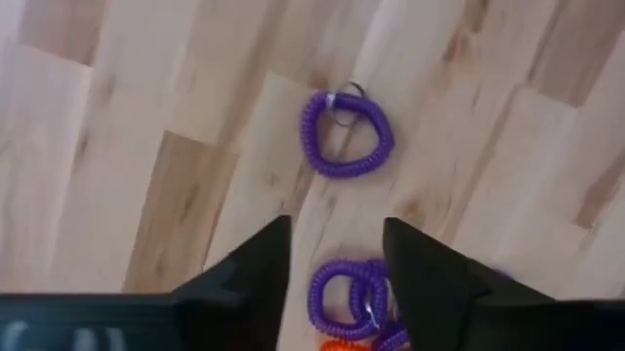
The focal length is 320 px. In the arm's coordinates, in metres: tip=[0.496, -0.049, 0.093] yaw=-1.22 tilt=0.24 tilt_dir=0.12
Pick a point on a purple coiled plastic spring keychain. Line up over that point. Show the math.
Purple coiled plastic spring keychain: at (367, 273)
Spot straight below the gripper: (325, 196)
Gap right in the image ≈ 0.023 m
Gap up in the image ≈ -0.045 m
Image right, in the arm's axes = (cos(yaw), sin(yaw)) = (cos(-1.22), sin(-1.22)) = (0.344, -0.939)
Image up, in the arm's axes = (-sin(yaw), cos(yaw)) = (0.939, 0.344)
Move = gap right × image right + gap up × image up = 0.023 × (0.344, -0.939) + (-0.045) × (0.939, 0.344) = (-0.034, -0.037) m
Target = tip + move = (0.496, -0.049) + (-0.034, -0.037) = (0.462, -0.086) m
Length of the move = √((-0.034)² + (-0.037)²) = 0.050 m
Lined up before moving (within 0.02 m)? 0.050 ≥ 0.02, so no
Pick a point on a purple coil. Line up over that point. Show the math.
Purple coil: at (353, 169)
Spot straight below the gripper: (325, 196)
Gap right in the image ≈ 0.014 m
Gap up in the image ≈ 0.016 m
Image right, in the arm's axes = (cos(yaw), sin(yaw)) = (cos(-1.22), sin(-1.22)) = (0.344, -0.939)
Image up, in the arm's axes = (-sin(yaw), cos(yaw)) = (0.939, 0.344)
Move = gap right × image right + gap up × image up = 0.014 × (0.344, -0.939) + 0.016 × (0.939, 0.344) = (0.020, -0.008) m
Target = tip + move = (0.496, -0.049) + (0.020, -0.008) = (0.516, -0.057) m
Length of the move = √(0.020² + (-0.008)²) = 0.022 m
Lined up before moving (within 0.02 m)? 0.022 ≥ 0.02, so no
